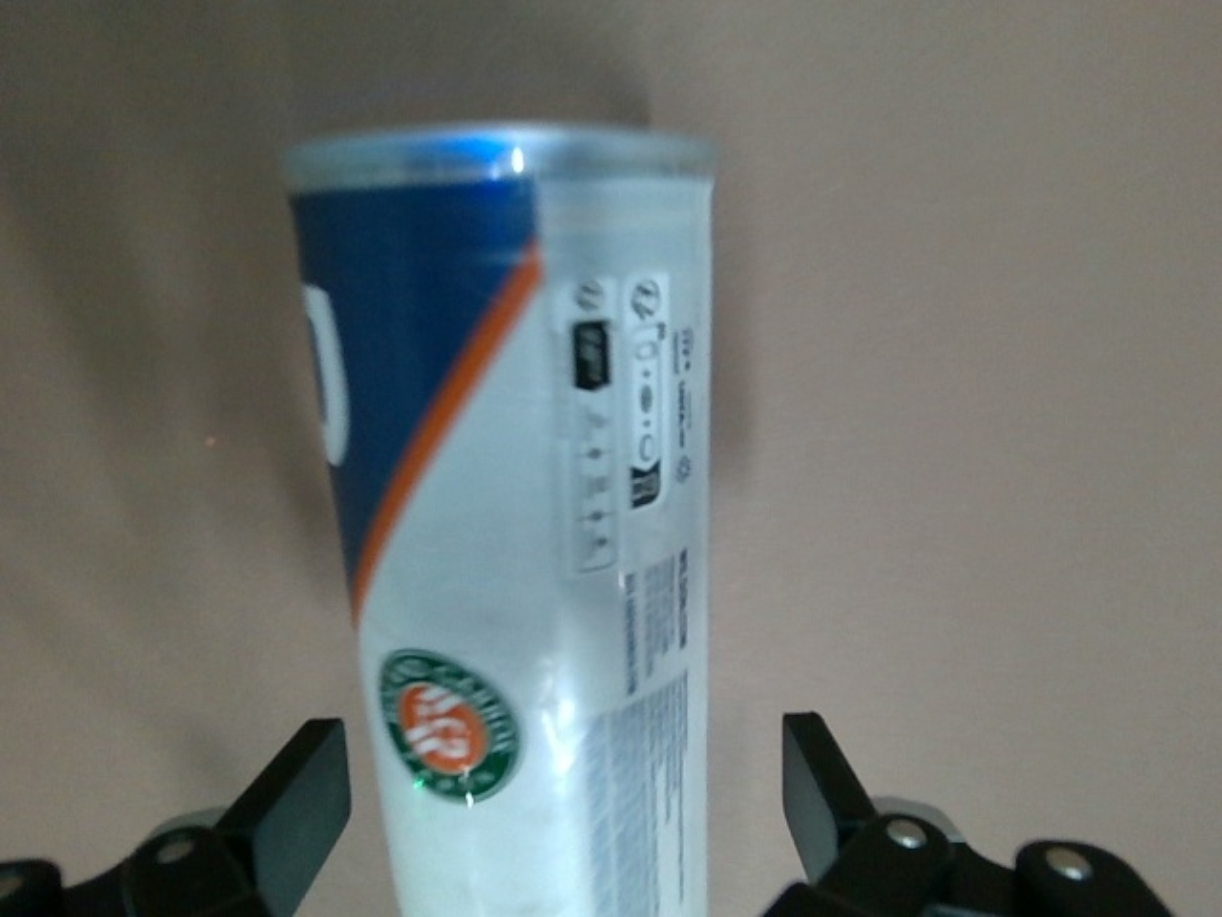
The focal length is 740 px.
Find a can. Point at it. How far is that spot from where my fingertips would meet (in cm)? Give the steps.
Where the fingertips would meet: pixel (566, 730), depth: about 16.4 cm
Can: pixel (506, 281), depth: about 11.3 cm
Forward = object depth - fingertip depth = 11.3 - 16.4 = -5.1 cm
Right of the fingertips: about -0.6 cm
Down from the fingertips: about -8.7 cm
Distance = sqrt(forward^2 + right^2 + down^2) = sqrt((-5.1)^2 + (-0.6)^2 + (-8.7)^2) = 10.1 cm
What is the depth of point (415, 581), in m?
0.127
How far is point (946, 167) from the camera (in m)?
0.173
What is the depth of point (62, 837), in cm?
19.9
